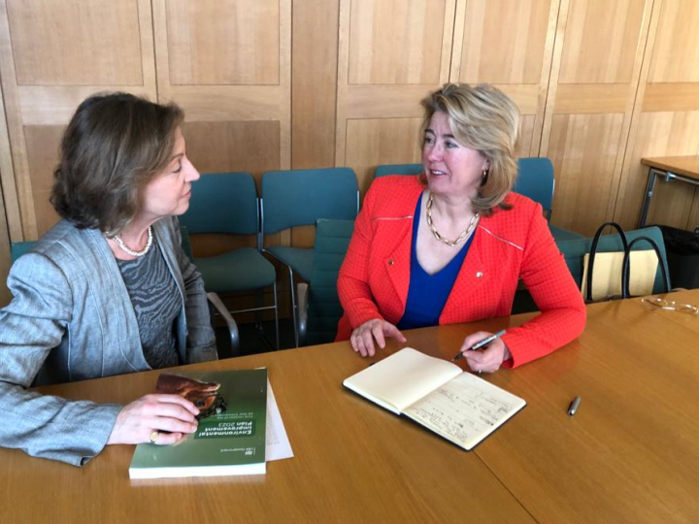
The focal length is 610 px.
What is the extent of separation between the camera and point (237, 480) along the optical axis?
106 cm

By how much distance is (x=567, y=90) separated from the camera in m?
3.92

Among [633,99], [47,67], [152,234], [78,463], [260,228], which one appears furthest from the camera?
[633,99]

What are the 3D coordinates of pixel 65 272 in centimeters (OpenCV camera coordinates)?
(-62, 2, 129)

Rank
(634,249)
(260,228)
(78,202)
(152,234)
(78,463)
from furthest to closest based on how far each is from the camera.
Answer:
1. (260,228)
2. (634,249)
3. (152,234)
4. (78,202)
5. (78,463)

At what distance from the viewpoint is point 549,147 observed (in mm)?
4019

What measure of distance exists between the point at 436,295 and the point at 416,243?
17 cm

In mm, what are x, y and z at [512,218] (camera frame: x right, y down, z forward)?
(480, -128, 1808)

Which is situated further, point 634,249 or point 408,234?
point 634,249

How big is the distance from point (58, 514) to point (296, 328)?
4.28 ft

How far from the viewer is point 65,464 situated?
1071 millimetres

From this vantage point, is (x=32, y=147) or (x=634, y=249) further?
(x=32, y=147)

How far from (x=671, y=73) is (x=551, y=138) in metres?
1.04

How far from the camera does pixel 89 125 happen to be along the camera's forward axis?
133 centimetres

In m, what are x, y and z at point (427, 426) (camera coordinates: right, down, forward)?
(0.16, 0.33, 1.24)

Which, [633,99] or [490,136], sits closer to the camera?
[490,136]

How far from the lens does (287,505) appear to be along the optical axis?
1018 mm

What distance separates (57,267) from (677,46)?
431 cm

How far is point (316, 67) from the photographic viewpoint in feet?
10.6

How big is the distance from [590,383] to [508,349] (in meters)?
0.20

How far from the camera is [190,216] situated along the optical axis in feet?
10.1

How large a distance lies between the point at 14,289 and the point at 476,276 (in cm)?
120

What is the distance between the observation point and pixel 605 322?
179 cm
